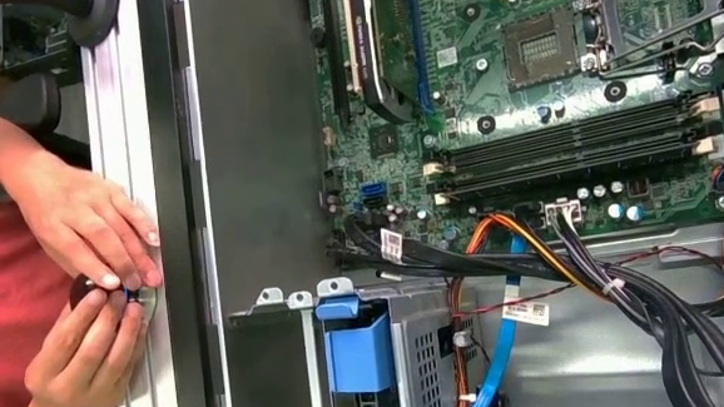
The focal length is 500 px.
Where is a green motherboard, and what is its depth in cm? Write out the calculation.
Location: (484, 46)
Opposite edges: (322, 112), (719, 87)
Apparent span = √((719 − 322)² + (112 − 87)²) = 398 px
Physical span ≈ 24.6 cm
Depth = focal length × physical span / apparent span = 500 × 24.6 / 398 = 30.9 cm
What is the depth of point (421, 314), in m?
0.236
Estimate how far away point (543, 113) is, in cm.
29.5
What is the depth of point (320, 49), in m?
0.374
